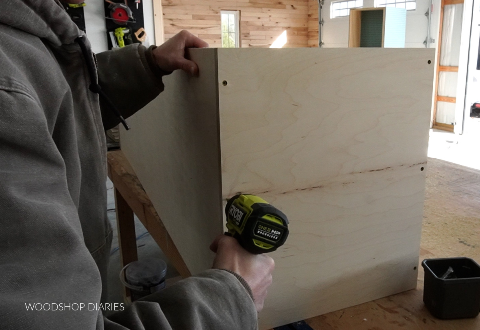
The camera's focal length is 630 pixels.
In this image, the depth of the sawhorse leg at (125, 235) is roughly 2.34 m.
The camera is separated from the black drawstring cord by 1.25 m.
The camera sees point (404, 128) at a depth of 1.40 m.
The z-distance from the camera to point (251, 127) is 1.26 m.
